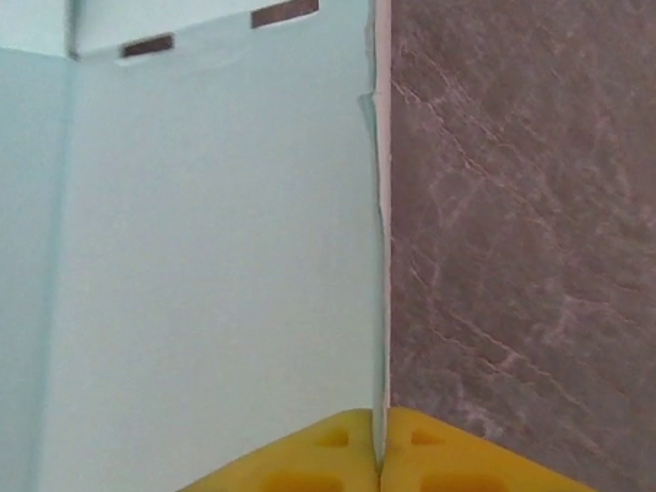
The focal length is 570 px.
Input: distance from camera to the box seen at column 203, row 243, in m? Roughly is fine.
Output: 0.18 m
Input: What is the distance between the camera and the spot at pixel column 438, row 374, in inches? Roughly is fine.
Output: 9 in
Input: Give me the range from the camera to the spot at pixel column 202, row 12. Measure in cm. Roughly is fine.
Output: 19 cm
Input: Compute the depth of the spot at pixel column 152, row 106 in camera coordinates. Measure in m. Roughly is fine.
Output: 0.18 m
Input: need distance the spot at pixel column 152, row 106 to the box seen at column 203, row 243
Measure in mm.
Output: 46 mm
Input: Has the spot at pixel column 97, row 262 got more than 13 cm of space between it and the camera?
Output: Yes
